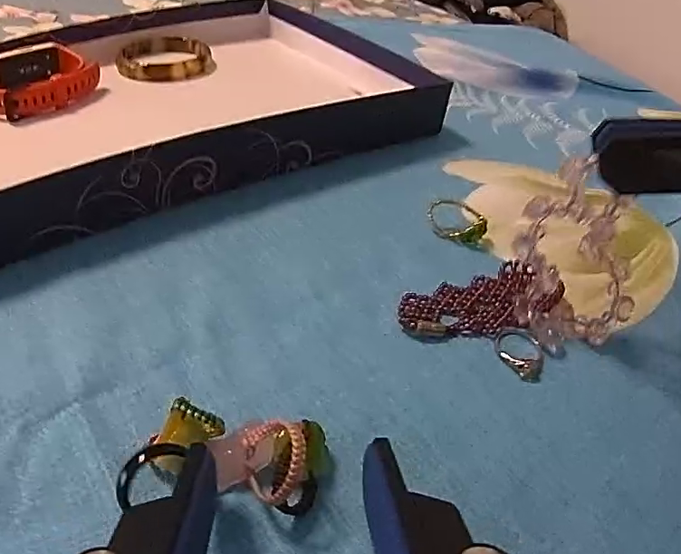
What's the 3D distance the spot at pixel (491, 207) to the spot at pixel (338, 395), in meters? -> 0.138 meters
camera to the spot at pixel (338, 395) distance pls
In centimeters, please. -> 16.3 centimeters
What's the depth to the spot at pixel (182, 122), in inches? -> 10.8 inches
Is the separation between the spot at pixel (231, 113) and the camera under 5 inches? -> no
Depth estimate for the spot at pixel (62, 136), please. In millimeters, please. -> 251 millimeters
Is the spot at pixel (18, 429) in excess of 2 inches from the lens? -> yes
